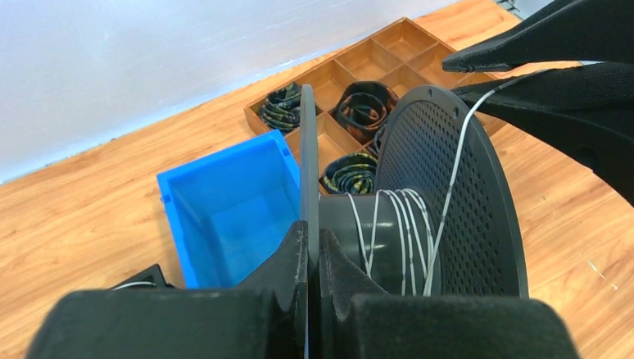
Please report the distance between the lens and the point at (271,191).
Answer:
51.1 cm
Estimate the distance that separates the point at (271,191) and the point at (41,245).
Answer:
32.6 cm
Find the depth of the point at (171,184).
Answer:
40.4 cm
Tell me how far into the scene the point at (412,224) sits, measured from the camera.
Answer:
16.8 cm
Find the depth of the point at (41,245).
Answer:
48.1 cm
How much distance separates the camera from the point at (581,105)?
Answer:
11.0 cm
